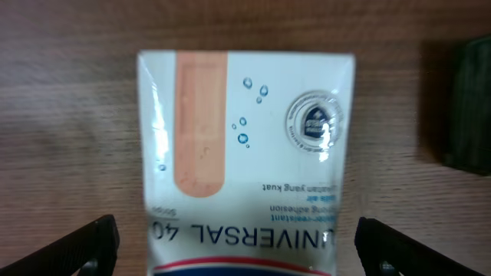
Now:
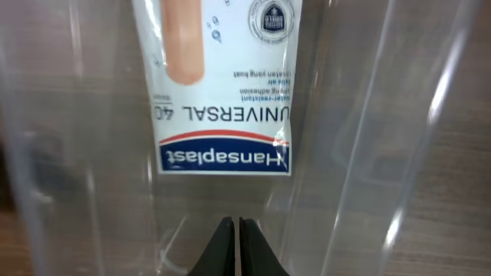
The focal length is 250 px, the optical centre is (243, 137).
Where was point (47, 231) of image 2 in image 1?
out of view
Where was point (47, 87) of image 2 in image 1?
out of view
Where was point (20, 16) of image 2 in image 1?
out of view
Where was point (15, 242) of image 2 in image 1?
out of view
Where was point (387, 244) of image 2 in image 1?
out of view
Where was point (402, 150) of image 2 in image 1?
out of view
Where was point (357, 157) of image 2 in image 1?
out of view
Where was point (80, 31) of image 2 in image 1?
out of view
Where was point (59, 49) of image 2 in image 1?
out of view
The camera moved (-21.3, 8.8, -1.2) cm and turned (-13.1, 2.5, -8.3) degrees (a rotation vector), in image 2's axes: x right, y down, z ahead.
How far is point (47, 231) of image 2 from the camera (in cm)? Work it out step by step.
Match in image 1: out of view, so can't triangulate
Depth by eye ≈ 20.9 cm
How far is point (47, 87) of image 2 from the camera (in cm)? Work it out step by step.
Match in image 1: out of view, so can't triangulate
Depth by eye ≈ 17.1 cm
